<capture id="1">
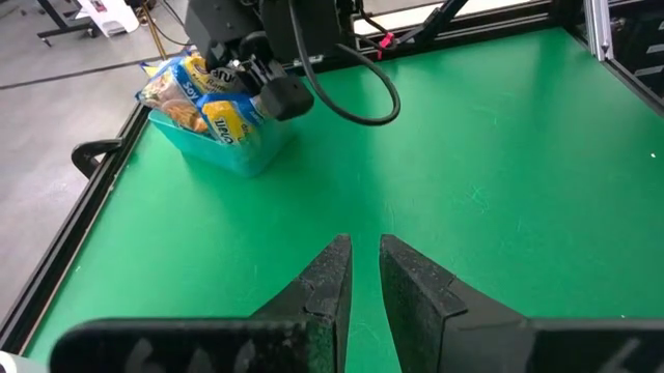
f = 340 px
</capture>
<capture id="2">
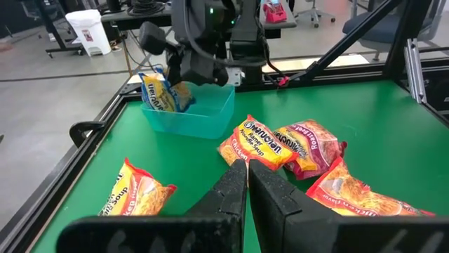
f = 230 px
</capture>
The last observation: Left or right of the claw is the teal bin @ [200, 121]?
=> Left.
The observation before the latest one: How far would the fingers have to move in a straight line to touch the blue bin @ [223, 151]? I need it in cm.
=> 34.1 cm.
